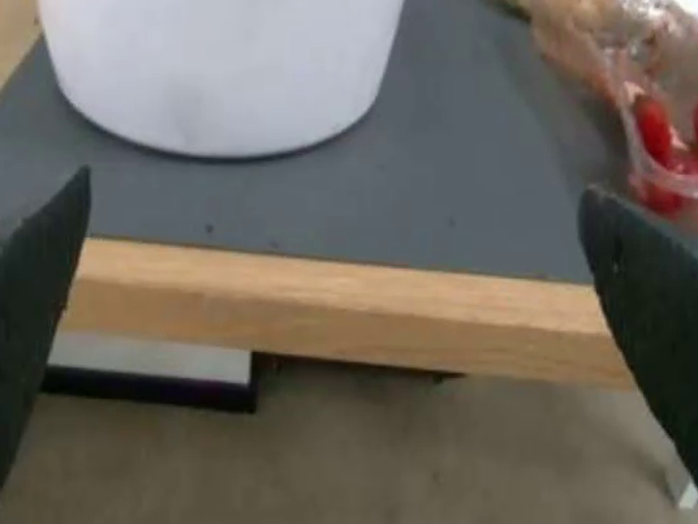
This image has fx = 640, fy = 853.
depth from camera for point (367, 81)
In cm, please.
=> 32.5
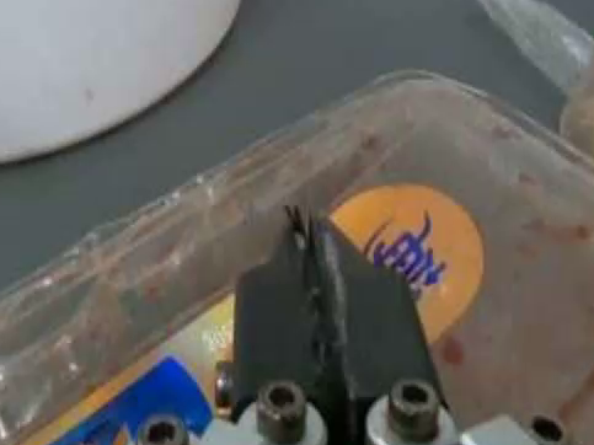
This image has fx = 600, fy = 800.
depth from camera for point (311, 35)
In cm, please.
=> 27.2
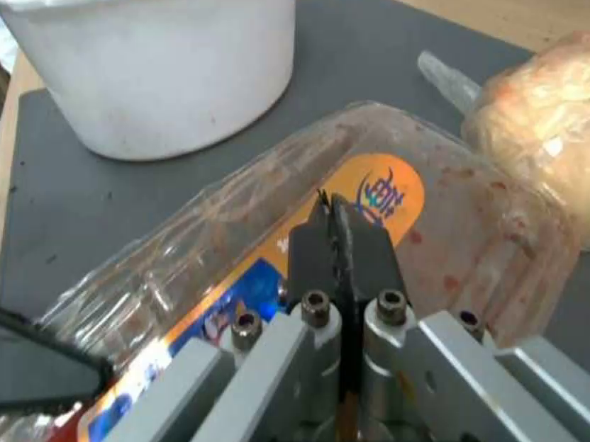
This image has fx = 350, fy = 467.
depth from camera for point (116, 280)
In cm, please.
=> 17.4
